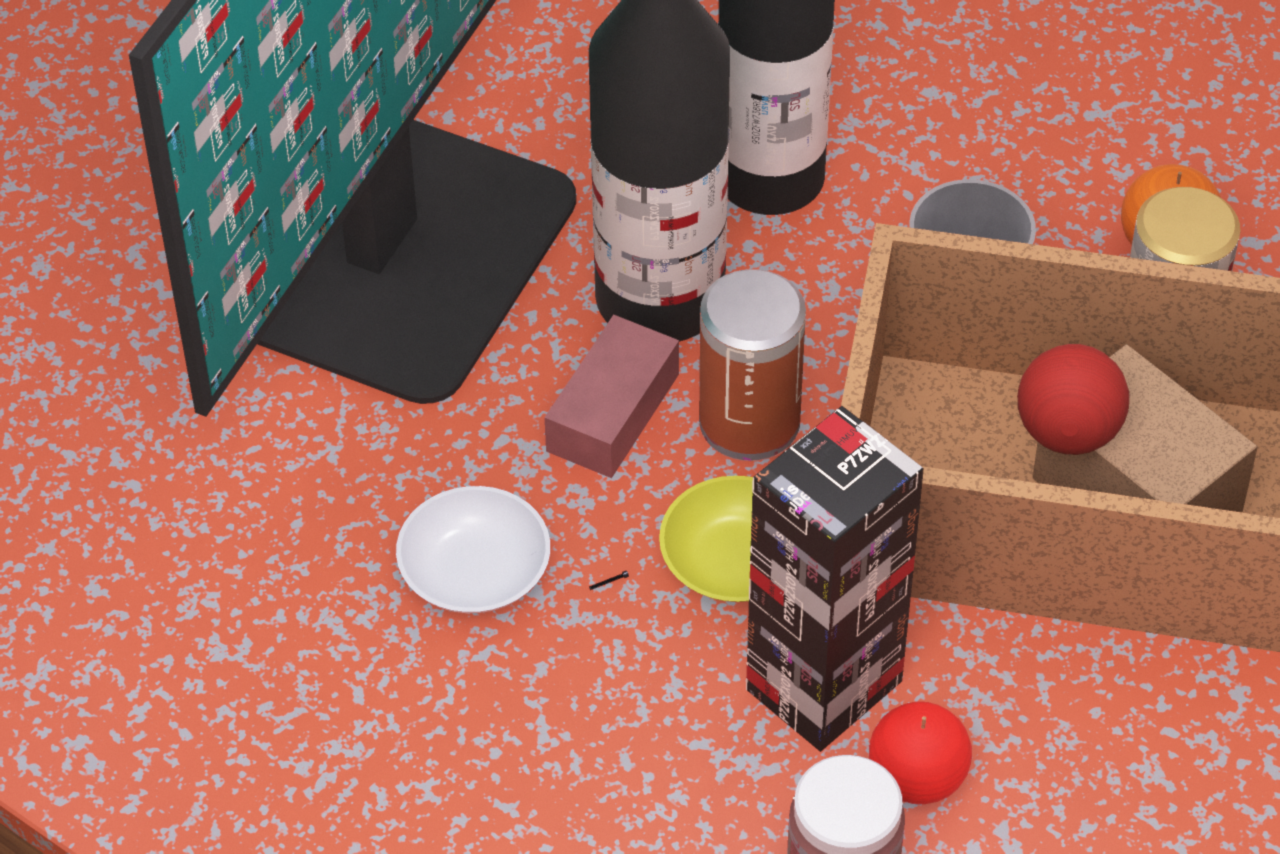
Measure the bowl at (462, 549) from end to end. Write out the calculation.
Physical size ≈ 9.6 cm
Edge pixels: (396, 549), (549, 549)
Apparent size = 549 − 396 = 153 px
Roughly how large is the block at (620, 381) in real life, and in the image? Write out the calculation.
Physical size ≈ 10.3 cm
Edge pixels: (569, 460), (653, 331)
Apparent size = √((653 − 569)² + (460 − 331)²) = 154 px
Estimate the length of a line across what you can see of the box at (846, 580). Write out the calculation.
Physical size ≈ 9.8 cm
Edge pixels: (750, 570), (911, 587)
Apparent size = √((911 − 750)² + (587 − 570)²) = 162 px
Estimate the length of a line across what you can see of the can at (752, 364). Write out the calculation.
Physical size ≈ 6.4 cm
Edge pixels: (700, 364), (802, 365)
Apparent size = √((802 − 700)² + (365 − 364)²) = 102 px
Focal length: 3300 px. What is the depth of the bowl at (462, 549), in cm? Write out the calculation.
Distance = focal length × physical size ÷ apparent size = 3300 × 9.6 ÷ 153 = 207.1 cm
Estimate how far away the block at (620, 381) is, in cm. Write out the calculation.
Distance = focal length × physical size ÷ apparent size = 3300 × 10.3 ÷ 154 = 220.7 cm
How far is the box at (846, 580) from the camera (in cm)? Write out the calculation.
Distance = focal length × physical size ÷ apparent size = 3300 × 9.8 ÷ 162 = 199.6 cm
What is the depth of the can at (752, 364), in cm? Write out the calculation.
Distance = focal length × physical size ÷ apparent size = 3300 × 6.4 ÷ 102 = 207.1 cm
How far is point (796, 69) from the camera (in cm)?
216.1
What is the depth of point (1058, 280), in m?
2.10
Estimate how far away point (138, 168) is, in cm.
230.2
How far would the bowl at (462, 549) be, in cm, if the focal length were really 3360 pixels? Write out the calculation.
Distance = focal length × physical size ÷ apparent size = 3360 × 9.6 ÷ 153 = 210.8 cm
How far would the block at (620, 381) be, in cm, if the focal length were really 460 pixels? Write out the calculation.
Distance = focal length × physical size ÷ apparent size = 460 × 10.3 ÷ 154 = 30.8 cm
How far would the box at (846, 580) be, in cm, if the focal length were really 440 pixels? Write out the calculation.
Distance = focal length × physical size ÷ apparent size = 440 × 9.8 ÷ 162 = 26.6 cm
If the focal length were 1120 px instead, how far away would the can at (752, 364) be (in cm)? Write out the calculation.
Distance = focal length × physical size ÷ apparent size = 1120 × 6.4 ÷ 102 = 70.3 cm
